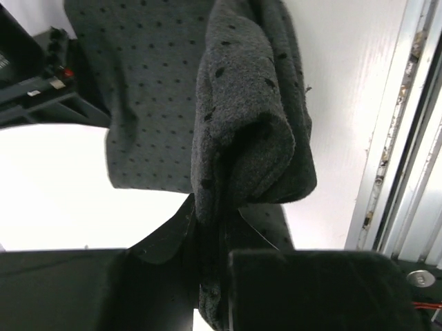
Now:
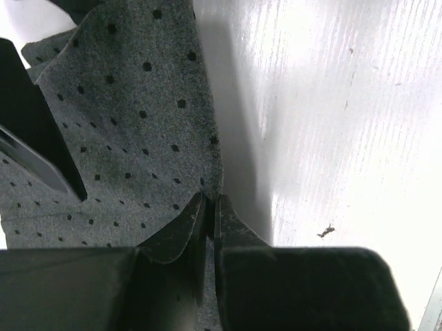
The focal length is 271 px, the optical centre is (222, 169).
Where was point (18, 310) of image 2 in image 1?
on the gripper
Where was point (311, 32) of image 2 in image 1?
out of view
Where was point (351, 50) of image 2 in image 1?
out of view
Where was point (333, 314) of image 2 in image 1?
on the gripper
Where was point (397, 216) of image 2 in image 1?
[351, 70]
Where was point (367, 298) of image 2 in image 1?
on the gripper
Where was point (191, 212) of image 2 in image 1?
on the gripper
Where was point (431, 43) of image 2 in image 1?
out of view
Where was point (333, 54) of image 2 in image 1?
out of view
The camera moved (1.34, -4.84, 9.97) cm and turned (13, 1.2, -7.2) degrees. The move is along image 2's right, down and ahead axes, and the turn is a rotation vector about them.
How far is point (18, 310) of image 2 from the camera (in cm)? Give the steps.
In image 1: it moves with the camera, so can't triangulate
Estimated depth ≈ 3.0 cm
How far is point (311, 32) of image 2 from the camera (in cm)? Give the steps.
In image 1: out of view, so can't triangulate
Estimated depth ≈ 15.5 cm
